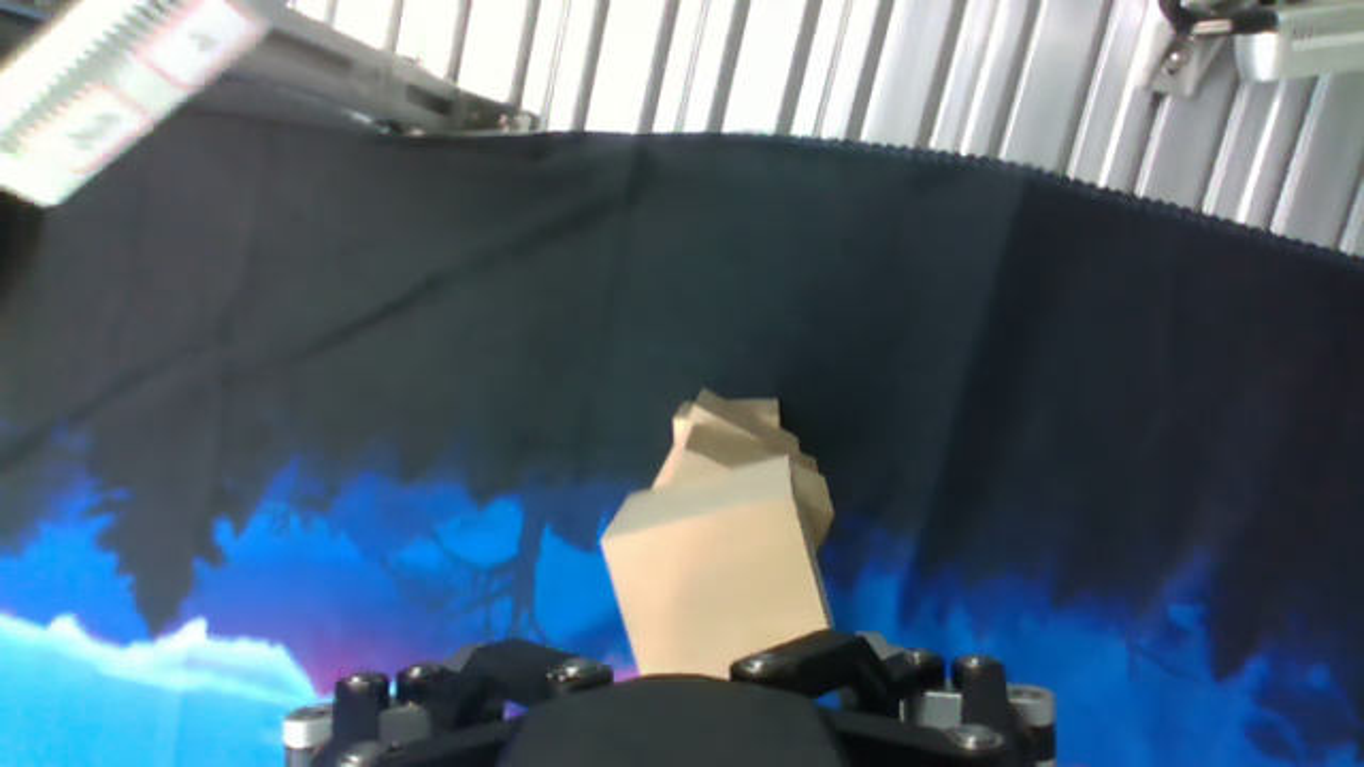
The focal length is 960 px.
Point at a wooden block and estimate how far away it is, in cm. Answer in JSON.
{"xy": [708, 550], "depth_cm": 29.1}
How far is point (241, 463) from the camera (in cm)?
62.2
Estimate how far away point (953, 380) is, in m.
0.571
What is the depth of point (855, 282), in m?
0.570
